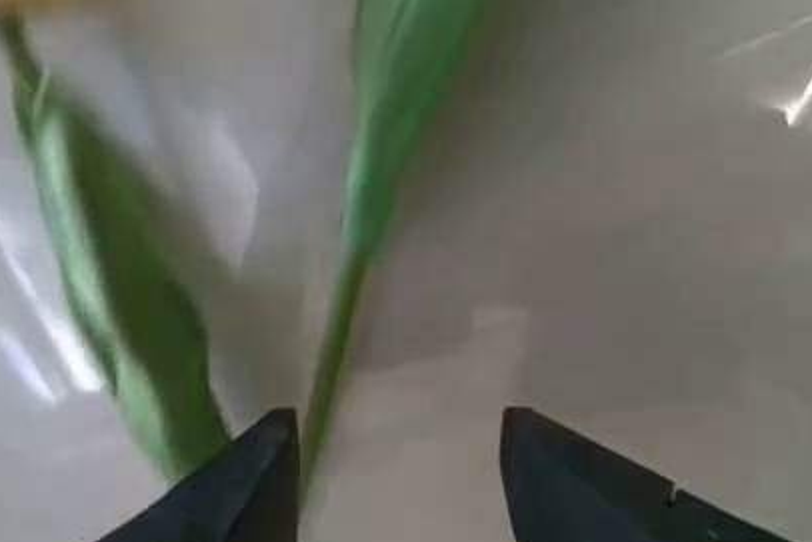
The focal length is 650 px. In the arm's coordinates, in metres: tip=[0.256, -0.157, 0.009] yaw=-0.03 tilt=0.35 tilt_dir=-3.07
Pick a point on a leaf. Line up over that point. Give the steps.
Leaf: at (133, 311)
Going straight down, the gripper lands at: (430, 404)
Offset right in the picture ≈ -0.053 m
Offset up in the picture ≈ 0.015 m
Picture right, in the arm's axes = (cos(yaw), sin(yaw)) = (cos(-0.03), sin(-0.03)) = (1.000, -0.030)
Picture up, in the arm's axes = (-sin(yaw), cos(yaw)) = (0.030, 1.000)
Move = offset right × picture right + offset up × picture up = -0.053 × (1.000, -0.030) + 0.015 × (0.030, 1.000) = (-0.053, 0.017) m
Goal = tip + move = (0.256, -0.157) + (-0.053, 0.017) = (0.203, -0.140) m
Length of the move = √((-0.053)² + 0.017²) = 0.056 m
Already lined up (within 0.02 m)? 0.056 ≥ 0.02, so no
